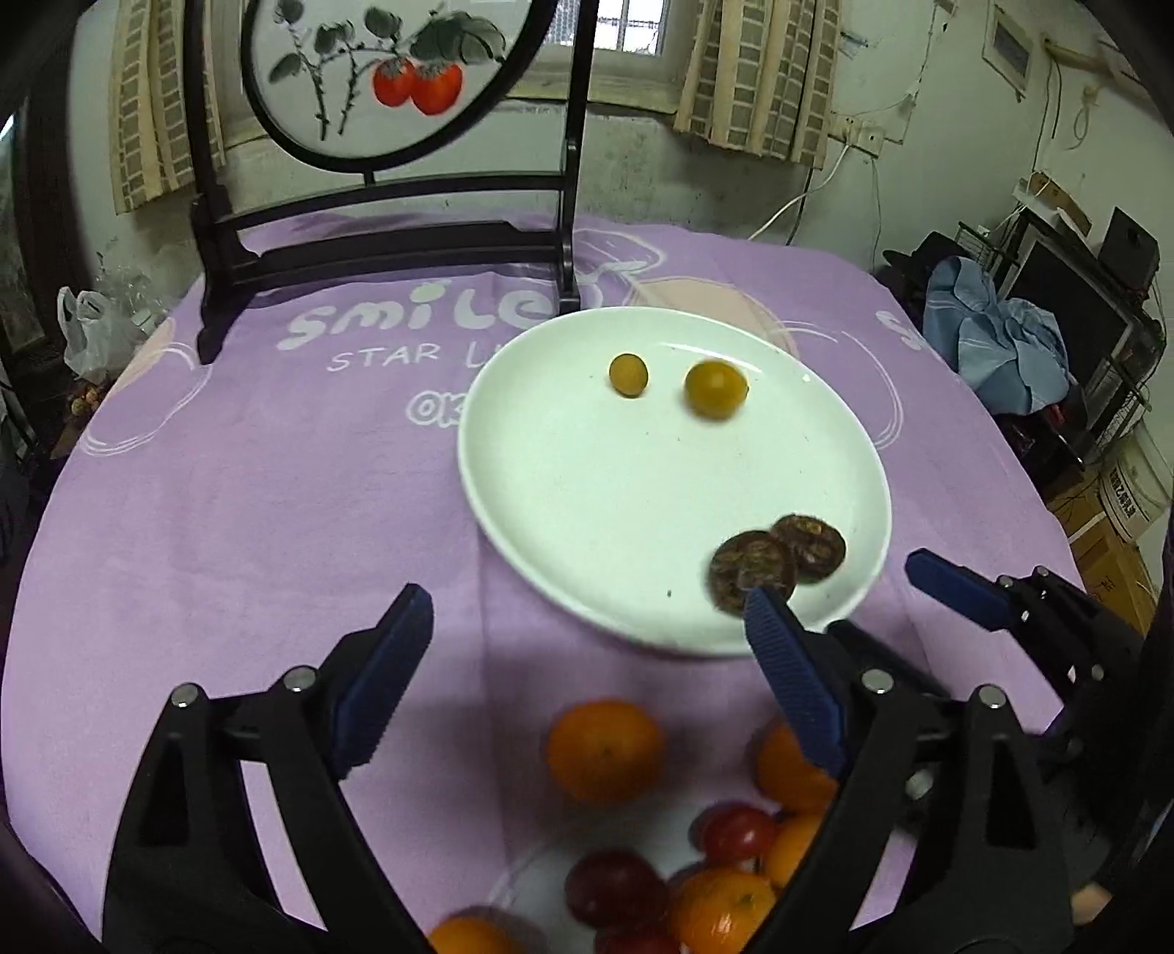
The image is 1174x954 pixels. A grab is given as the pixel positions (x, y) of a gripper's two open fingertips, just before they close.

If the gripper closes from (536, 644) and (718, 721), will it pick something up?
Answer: No

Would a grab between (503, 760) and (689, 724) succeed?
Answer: Yes

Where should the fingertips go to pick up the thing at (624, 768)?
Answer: [[581, 682], [620, 826]]

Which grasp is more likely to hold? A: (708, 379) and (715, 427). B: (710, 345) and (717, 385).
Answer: A

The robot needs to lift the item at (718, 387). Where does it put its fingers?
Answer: [[663, 390], [756, 409]]

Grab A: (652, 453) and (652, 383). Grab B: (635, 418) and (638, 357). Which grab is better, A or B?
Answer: B

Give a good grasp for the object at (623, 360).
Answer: [[596, 378], [657, 385]]

